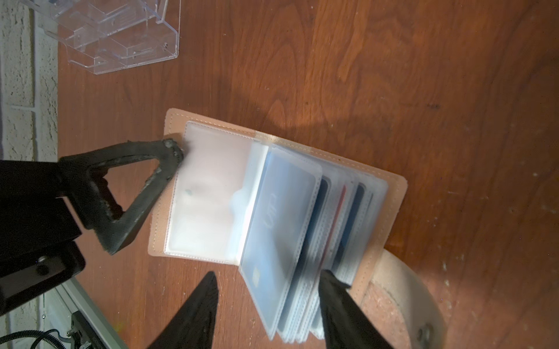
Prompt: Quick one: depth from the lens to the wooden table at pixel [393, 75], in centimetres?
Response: ~10.8 cm

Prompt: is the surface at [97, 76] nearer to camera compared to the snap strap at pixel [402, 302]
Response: no

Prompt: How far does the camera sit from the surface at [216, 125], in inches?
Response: ~5.1 in

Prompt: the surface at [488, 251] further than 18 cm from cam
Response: no

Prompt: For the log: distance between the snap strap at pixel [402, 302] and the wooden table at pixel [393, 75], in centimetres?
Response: ~11.9 cm

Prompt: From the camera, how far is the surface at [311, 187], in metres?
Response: ~0.096 m

